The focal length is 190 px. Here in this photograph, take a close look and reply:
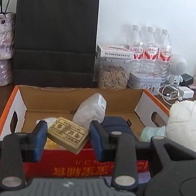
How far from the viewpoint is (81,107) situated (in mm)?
423

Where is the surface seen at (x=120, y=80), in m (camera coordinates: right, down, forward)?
(0.074, -0.058, 0.631)

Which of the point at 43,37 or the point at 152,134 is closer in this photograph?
the point at 152,134

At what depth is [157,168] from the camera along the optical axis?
8.1 cm

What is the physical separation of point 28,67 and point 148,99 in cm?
37.0

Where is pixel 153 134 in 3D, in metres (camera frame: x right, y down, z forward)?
(0.105, 0.069, 0.349)

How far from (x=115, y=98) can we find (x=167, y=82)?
36.8 centimetres

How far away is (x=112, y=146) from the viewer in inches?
4.10

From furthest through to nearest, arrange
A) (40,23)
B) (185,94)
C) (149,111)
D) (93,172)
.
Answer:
(185,94), (40,23), (149,111), (93,172)

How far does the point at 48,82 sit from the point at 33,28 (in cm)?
17.4

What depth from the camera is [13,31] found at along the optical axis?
53.4 centimetres

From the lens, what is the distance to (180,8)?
2.247 feet

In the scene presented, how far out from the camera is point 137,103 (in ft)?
1.698

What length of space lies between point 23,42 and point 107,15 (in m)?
0.314

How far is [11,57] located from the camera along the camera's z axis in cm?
55.3

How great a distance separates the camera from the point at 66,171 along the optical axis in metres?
0.273

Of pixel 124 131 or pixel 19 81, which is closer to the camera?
pixel 124 131
